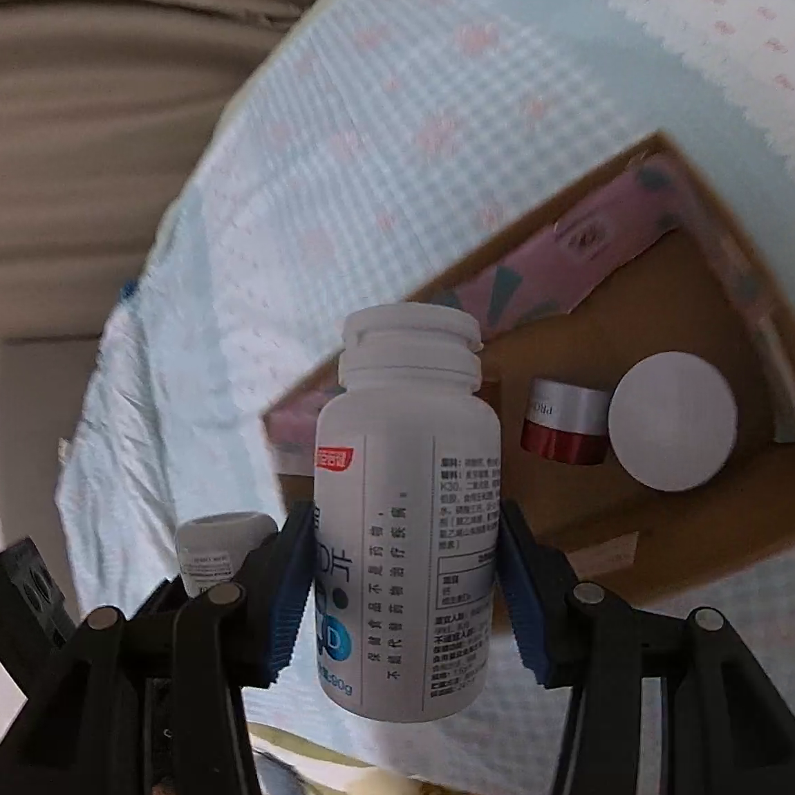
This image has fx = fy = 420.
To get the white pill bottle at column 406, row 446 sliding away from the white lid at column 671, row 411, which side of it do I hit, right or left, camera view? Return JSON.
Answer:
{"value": "right"}
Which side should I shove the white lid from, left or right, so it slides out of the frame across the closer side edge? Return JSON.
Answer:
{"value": "left"}
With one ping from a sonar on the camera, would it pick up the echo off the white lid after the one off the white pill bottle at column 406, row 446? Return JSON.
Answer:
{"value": "yes"}
